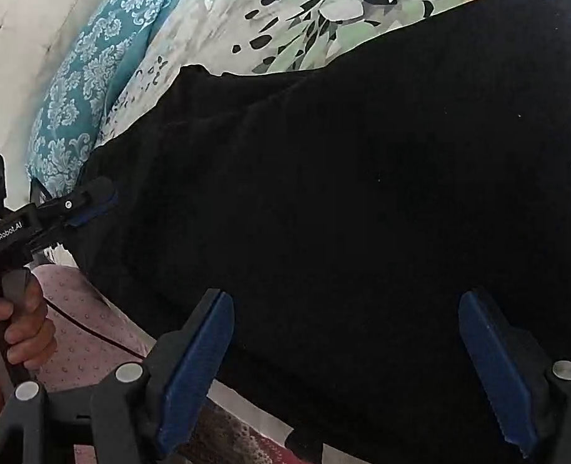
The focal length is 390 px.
depth from camera for the surface at (558, 203)
Use a full sentence.
Relative to the camera, the surface at (558, 203) sits at a depth of 10.0 cm.
Say the depth of the surface at (42, 356). Use a full sentence.
The camera is separated from the surface at (42, 356) by 27.3 cm.
How far from the camera would you say the surface at (388, 117) is? Use a full sentence.
Seen from the camera, the surface at (388, 117) lies at a depth of 15.6 cm.
For this image, determine the depth of the surface at (207, 9). Use a full sentence.
In this image, the depth of the surface at (207, 9) is roughly 51.3 cm.
How far is it from the surface at (388, 117) over to the surface at (558, 203)? Use a full sentence.
Going straight from the surface at (388, 117) to the surface at (558, 203) covers 8.2 cm.
Quick one: depth of the surface at (434, 108)? Use a full sentence.
From the viewpoint of this photo, the surface at (434, 108) is 14.0 cm away.
In terms of distance to the camera, which is greater: the surface at (357, 248) or the surface at (506, 295)? Use a full sentence.
Of the pair the surface at (357, 248) and the surface at (506, 295), the one farther out is the surface at (357, 248).
distance from the surface at (207, 9) to the surface at (434, 108)? Use a full sentence.
The straight-line distance between the surface at (207, 9) and the surface at (434, 108) is 50.8 cm.
